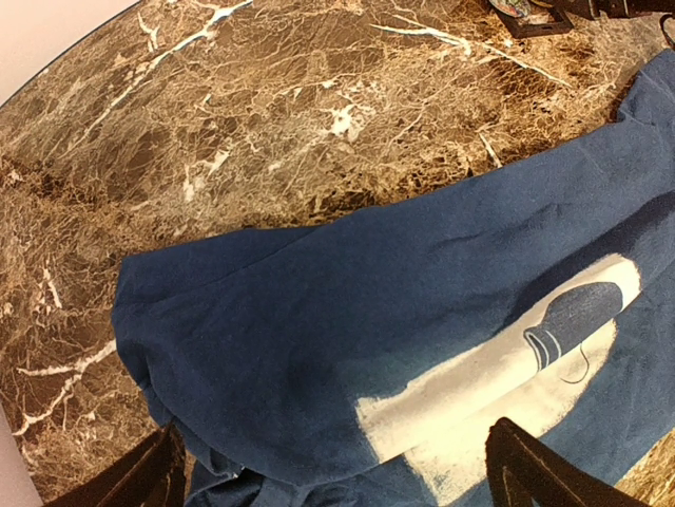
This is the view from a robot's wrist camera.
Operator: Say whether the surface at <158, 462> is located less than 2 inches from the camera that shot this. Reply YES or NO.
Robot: NO
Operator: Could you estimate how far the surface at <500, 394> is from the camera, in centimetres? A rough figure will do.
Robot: It's 15 centimetres away.
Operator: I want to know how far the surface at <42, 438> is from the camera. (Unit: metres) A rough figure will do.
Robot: Roughly 0.22 metres from the viewpoint.
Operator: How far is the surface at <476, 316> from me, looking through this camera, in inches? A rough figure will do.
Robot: I'd say 7 inches.
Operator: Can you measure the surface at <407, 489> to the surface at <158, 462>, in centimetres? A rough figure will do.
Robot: Best guess: 14 centimetres.
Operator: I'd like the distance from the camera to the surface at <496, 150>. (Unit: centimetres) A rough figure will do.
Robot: Roughly 23 centimetres.
